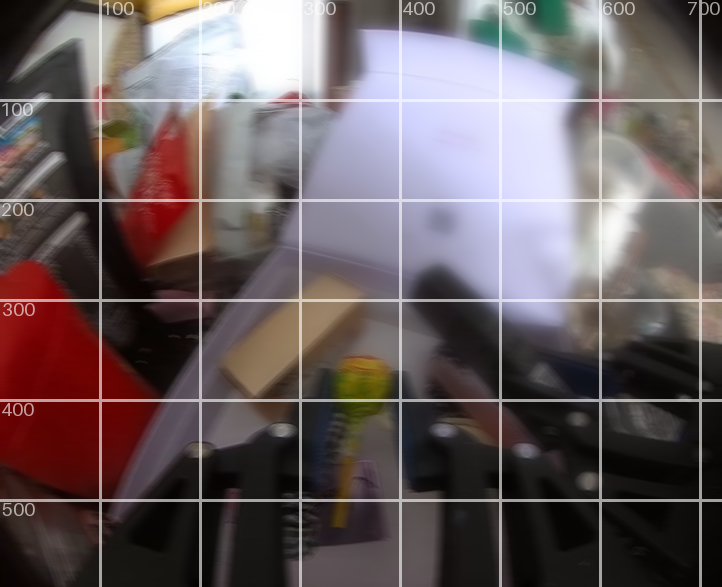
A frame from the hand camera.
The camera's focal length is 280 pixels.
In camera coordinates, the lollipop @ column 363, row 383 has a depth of 10 cm.
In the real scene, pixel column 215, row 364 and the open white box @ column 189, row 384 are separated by 2 cm, point to point.
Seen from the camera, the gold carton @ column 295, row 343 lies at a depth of 16 cm.
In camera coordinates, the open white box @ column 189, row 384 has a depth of 13 cm.
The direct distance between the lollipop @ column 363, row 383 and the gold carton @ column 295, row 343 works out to 7 cm.
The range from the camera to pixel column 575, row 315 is 16 cm.
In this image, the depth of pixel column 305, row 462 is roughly 7 cm.
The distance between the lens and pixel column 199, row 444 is 7 cm.
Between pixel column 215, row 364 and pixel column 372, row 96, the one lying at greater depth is pixel column 372, row 96.
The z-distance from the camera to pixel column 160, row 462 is 11 cm.
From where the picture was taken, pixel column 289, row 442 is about 7 cm away.
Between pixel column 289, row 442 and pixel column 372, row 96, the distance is 28 cm.
